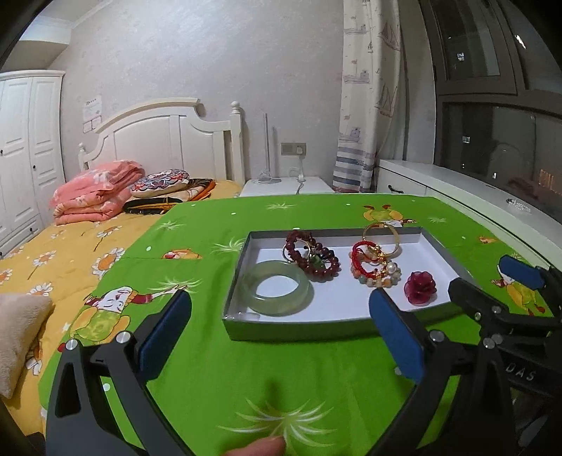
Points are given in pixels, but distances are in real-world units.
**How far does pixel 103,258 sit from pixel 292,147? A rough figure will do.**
Approx. 1.31 m.

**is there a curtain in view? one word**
yes

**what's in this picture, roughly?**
A gripper's wrist view of a bedroom, with a tray of bracelets and a dark red flower-like item on a green cartoon-print surface and a white-headboard bed behind it.

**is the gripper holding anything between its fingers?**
no, nothing gripped

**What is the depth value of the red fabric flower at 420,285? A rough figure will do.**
Approx. 0.20 m.

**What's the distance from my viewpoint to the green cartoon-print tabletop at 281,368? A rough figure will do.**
Approx. 0.16 m.

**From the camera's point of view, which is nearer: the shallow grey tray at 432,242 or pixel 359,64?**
The shallow grey tray at 432,242.

